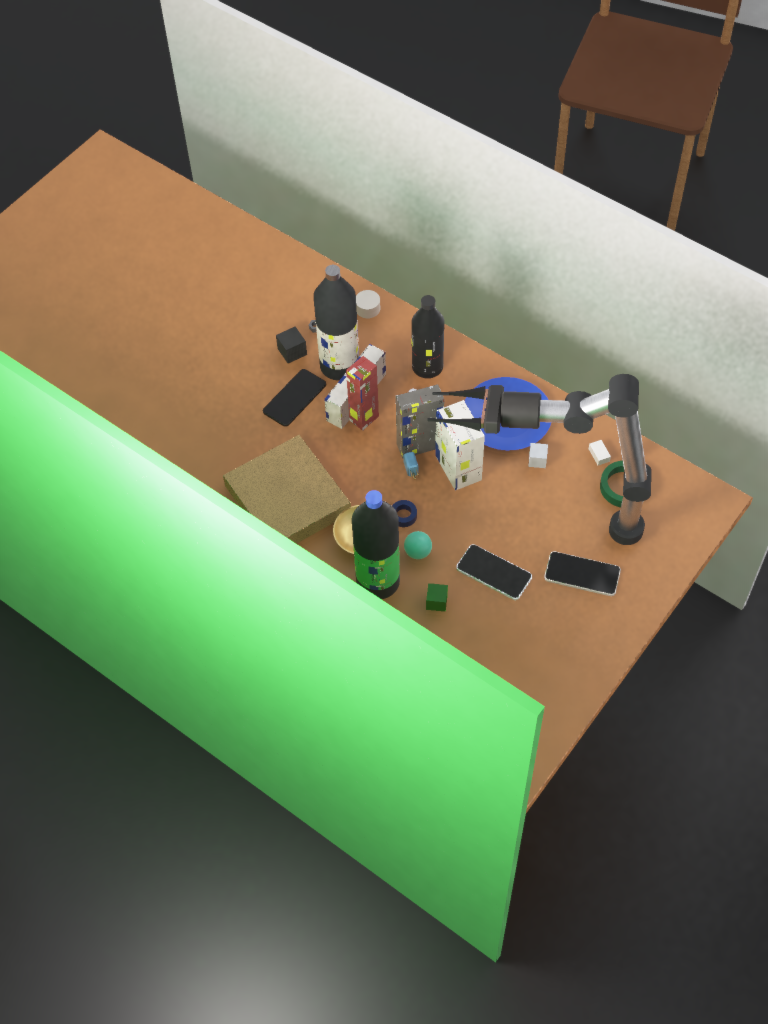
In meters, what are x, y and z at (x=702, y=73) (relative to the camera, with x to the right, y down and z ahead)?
(0.949, -1.306, 4.316)

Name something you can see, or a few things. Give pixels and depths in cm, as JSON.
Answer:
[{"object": "box", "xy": [415, 420], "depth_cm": 295.8}, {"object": "ball", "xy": [418, 545], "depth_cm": 288.8}]

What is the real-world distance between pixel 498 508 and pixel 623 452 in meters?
0.376

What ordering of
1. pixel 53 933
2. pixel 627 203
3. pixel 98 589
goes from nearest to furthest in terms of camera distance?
pixel 98 589 < pixel 53 933 < pixel 627 203

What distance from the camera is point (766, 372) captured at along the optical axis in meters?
3.133

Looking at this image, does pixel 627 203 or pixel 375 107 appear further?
pixel 627 203

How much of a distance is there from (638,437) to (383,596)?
600 mm

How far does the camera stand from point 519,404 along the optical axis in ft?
8.583

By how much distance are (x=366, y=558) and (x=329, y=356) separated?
0.557 metres

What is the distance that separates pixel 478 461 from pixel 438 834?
766 millimetres

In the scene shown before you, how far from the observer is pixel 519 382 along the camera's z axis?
3142 mm

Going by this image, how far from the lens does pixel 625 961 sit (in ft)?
11.157

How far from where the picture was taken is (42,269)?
336.2 centimetres

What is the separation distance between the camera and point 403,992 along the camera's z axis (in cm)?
337.4

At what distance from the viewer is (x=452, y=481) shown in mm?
3009

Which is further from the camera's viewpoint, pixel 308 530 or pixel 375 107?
pixel 375 107

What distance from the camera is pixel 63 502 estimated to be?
294.2cm

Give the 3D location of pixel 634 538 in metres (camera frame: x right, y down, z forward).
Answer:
(0.504, 0.053, 2.916)
